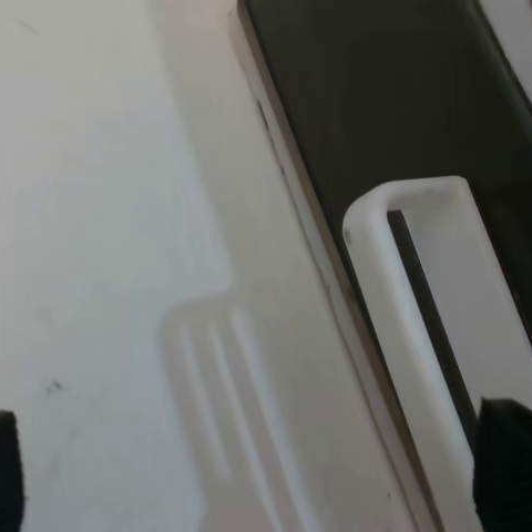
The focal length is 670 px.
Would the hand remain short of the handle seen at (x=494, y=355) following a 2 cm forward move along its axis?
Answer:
Yes.
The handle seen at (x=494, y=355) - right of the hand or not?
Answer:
Yes.
